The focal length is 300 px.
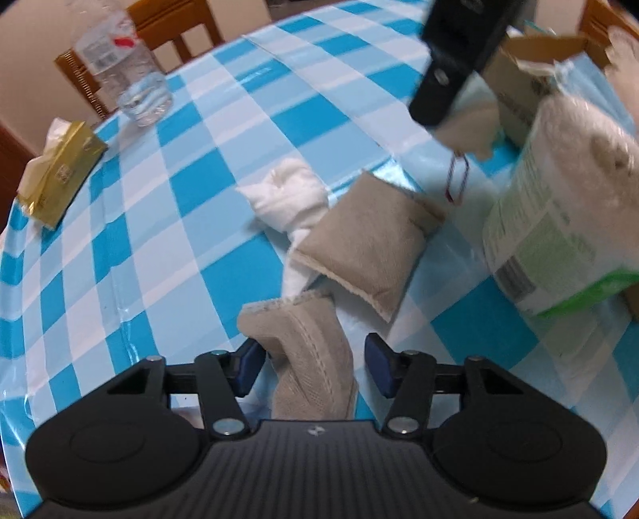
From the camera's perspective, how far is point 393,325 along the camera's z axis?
0.164m

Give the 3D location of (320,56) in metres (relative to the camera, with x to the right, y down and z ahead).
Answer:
(0.004, -0.240, 0.278)

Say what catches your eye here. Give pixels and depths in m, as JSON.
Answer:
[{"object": "beige knit cloth", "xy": [307, 355], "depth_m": 0.128}, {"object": "checked tablecloth", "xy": [187, 192], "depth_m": 0.229}]

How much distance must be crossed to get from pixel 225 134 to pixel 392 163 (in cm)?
15.4

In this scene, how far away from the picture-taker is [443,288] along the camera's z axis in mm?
167

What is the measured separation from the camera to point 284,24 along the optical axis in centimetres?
33.6

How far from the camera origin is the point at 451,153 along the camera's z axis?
201mm

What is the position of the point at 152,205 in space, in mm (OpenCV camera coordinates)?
(-147, -56, 233)

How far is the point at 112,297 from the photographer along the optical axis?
0.674 feet

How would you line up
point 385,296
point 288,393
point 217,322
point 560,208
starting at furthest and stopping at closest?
point 217,322
point 385,296
point 288,393
point 560,208

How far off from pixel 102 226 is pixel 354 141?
25.0 centimetres

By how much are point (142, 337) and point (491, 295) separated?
0.239 meters

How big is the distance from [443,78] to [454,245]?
0.118 metres

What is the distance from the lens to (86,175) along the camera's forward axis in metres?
0.274

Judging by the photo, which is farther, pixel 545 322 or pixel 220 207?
pixel 220 207

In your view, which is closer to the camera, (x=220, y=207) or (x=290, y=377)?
(x=290, y=377)

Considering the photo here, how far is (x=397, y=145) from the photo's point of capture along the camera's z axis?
0.211 meters

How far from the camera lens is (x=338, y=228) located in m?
0.166
